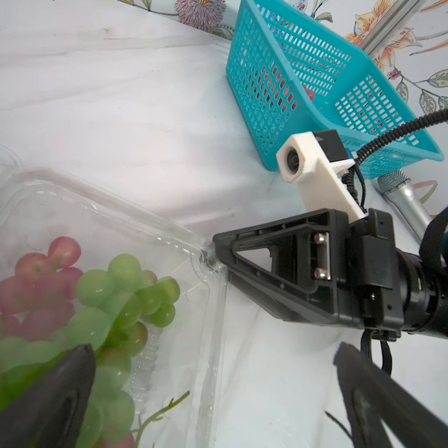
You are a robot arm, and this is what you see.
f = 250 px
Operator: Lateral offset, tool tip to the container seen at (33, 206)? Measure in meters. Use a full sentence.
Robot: For the fingers to line up with the container seen at (33, 206), the hand should shift 0.132 meters to the left.
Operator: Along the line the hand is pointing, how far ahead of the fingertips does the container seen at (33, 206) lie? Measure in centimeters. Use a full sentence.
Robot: Ignoring sideways offset, the container seen at (33, 206) is ahead of the fingertips along the tool axis by 10.3 centimeters.
